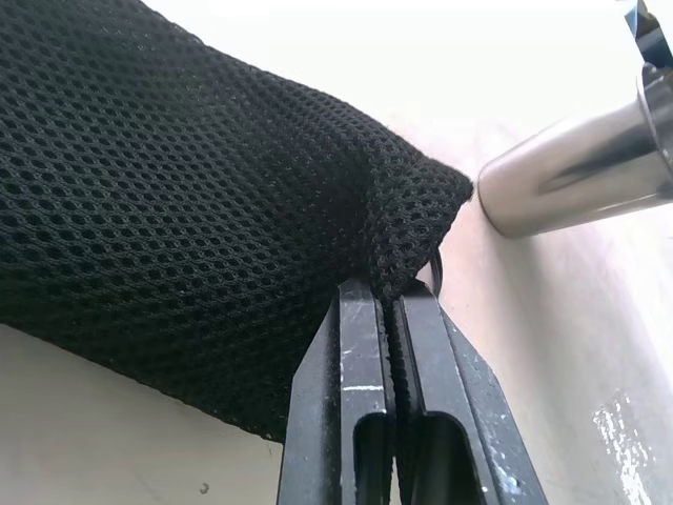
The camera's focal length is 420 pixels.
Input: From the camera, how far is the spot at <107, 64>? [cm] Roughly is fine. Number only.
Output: 11
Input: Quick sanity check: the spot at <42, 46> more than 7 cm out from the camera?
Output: Yes.
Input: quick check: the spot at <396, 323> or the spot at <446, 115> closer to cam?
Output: spot at <396, 323>
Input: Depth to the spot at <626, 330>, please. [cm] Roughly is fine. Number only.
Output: 27
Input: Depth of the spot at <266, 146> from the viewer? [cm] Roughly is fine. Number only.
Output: 12
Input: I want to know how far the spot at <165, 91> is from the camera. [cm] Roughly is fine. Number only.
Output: 11
